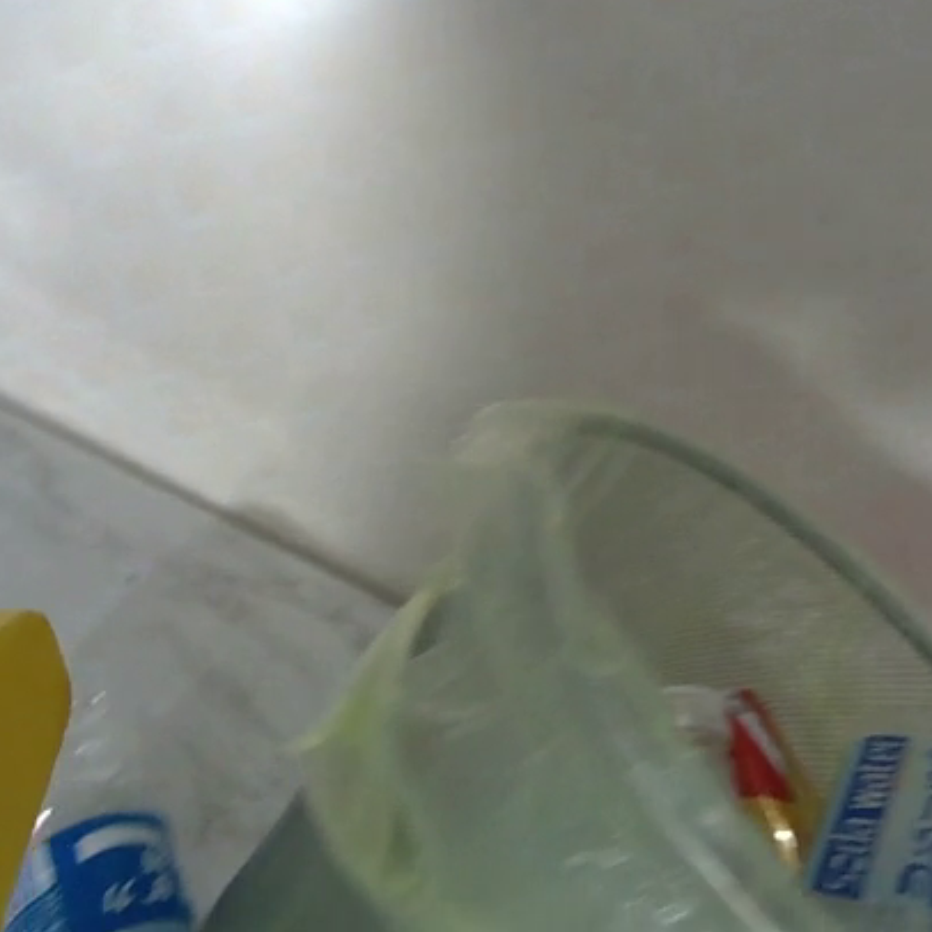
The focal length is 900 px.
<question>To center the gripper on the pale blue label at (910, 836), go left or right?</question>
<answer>Right</answer>
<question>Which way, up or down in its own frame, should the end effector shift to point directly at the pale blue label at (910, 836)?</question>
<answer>Down</answer>
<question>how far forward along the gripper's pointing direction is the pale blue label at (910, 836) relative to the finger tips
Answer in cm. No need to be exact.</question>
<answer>12 centimetres</answer>
